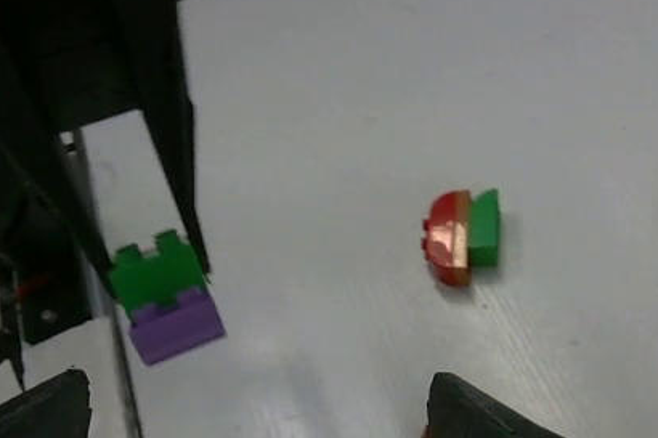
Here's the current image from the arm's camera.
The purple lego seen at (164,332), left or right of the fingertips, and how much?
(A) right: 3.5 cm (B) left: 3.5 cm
B
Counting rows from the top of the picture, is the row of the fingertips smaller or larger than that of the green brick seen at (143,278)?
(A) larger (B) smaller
A
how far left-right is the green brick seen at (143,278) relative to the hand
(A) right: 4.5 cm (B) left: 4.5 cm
B
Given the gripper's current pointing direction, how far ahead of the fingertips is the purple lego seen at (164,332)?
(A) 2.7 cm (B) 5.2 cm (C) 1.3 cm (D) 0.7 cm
B
